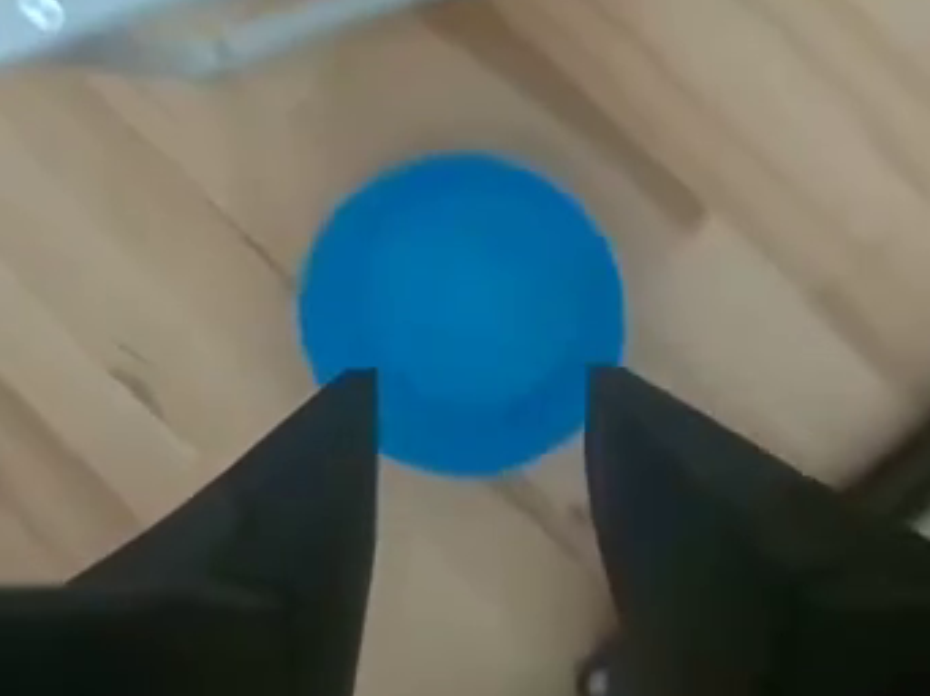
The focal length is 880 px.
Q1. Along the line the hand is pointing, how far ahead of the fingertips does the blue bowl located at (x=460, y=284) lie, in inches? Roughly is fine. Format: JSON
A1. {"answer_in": 9}

